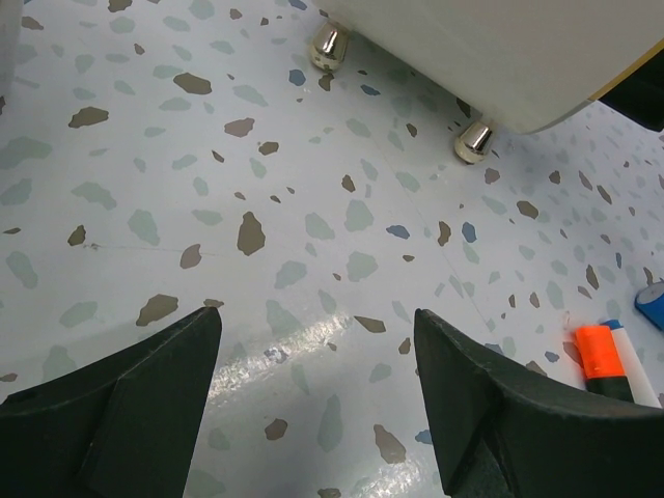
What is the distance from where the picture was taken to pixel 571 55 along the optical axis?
0.183 m

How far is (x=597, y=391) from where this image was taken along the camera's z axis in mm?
247

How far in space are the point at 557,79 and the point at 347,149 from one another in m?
0.123

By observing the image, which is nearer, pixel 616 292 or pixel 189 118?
pixel 189 118

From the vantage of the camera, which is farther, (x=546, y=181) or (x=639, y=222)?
(x=639, y=222)

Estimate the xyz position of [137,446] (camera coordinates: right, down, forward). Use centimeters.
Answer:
(-4.3, 4.2, 8.6)

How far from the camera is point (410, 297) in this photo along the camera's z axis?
232 millimetres

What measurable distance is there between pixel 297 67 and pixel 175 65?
0.081 metres

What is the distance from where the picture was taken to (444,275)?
9.81 inches

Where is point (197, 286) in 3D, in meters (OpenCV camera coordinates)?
(-0.065, 0.016, 0.188)

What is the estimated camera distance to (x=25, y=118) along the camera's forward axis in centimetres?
18.9

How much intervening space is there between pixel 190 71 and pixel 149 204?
0.318 ft

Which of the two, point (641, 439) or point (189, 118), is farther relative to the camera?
point (189, 118)

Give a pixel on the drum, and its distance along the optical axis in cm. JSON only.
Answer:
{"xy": [498, 52], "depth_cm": 20.3}

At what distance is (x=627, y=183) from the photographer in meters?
0.392

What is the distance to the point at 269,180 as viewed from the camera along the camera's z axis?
0.229 m

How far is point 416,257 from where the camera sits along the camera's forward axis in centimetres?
24.6

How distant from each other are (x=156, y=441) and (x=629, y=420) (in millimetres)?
95
